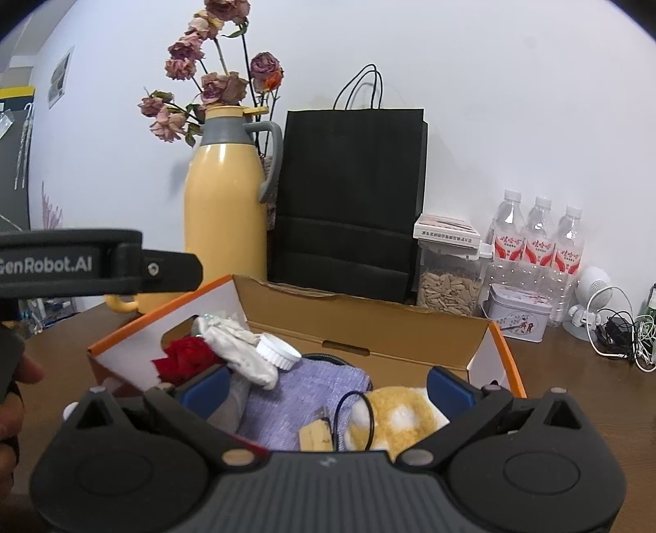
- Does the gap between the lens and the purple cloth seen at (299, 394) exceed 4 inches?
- yes
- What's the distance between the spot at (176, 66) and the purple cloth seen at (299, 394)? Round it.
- 25 inches
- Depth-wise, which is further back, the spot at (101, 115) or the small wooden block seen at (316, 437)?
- the spot at (101, 115)
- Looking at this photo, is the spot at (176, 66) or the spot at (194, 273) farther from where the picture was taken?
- the spot at (176, 66)
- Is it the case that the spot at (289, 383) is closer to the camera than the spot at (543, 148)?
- yes
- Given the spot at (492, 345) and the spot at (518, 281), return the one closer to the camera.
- the spot at (492, 345)
